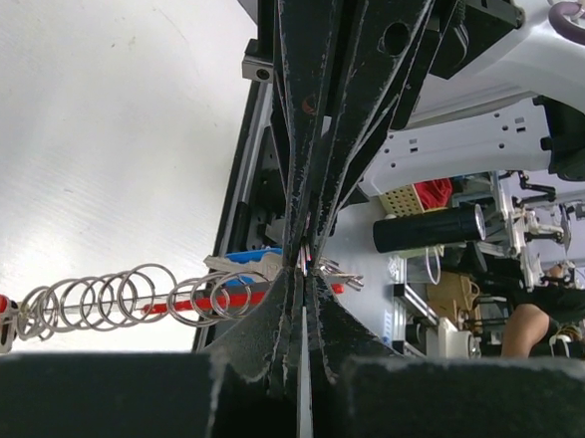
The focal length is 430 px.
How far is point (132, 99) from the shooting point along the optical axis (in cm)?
42.4

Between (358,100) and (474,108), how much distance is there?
2.345 ft

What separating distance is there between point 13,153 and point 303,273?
0.29 meters

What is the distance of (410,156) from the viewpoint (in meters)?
0.47

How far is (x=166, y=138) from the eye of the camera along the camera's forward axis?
17.86 inches

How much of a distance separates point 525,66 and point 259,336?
0.31 m

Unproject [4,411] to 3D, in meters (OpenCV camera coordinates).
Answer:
(-0.021, 0.014, 0.032)

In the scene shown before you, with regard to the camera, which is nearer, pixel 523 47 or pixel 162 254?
pixel 523 47

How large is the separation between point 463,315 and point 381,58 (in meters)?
4.21

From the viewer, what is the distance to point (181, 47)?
49.5cm

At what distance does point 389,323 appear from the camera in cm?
88.2

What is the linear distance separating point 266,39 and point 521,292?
4264mm

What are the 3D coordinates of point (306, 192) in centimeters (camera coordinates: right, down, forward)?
(0.5, -0.9, 14.5)

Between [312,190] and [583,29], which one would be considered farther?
[583,29]

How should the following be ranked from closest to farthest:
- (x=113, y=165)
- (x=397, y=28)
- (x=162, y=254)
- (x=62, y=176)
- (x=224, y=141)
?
(x=397, y=28) < (x=62, y=176) < (x=113, y=165) < (x=162, y=254) < (x=224, y=141)

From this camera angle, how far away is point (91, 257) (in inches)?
14.19

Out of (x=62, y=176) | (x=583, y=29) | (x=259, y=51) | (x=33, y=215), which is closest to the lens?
(x=259, y=51)

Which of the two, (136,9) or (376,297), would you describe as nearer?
(136,9)

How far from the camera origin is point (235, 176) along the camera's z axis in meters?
0.54

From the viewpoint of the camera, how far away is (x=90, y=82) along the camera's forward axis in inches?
15.30

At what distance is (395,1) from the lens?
0.13 m

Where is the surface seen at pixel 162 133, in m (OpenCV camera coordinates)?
(-0.132, -0.087, 0.449)

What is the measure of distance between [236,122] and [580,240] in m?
4.19
